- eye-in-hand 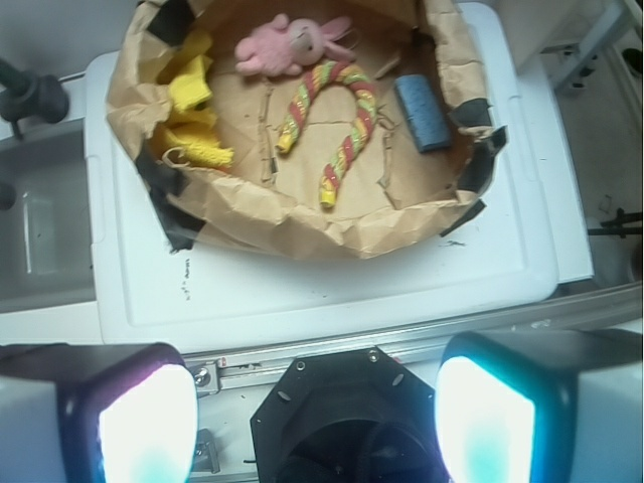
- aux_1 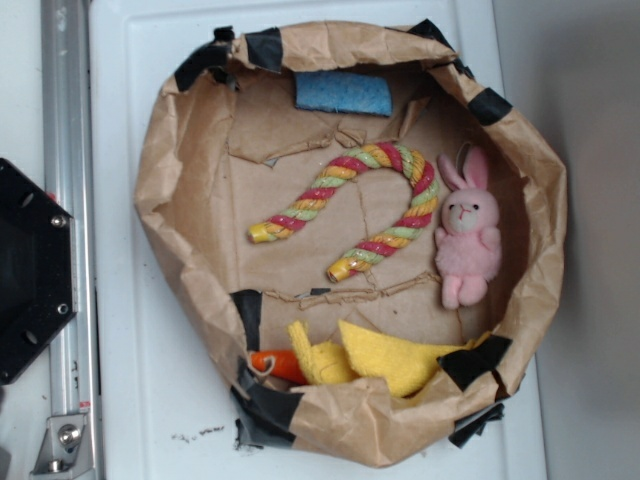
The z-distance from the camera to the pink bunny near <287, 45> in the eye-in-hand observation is 28 centimeters.
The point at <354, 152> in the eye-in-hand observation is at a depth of 30 centimeters.
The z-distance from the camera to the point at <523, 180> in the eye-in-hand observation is 30 centimeters.
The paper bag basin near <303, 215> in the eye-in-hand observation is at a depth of 19 centimeters.
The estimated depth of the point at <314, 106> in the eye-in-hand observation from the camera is 31 centimeters.
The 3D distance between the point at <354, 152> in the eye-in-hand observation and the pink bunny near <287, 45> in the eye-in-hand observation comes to 11 centimeters.
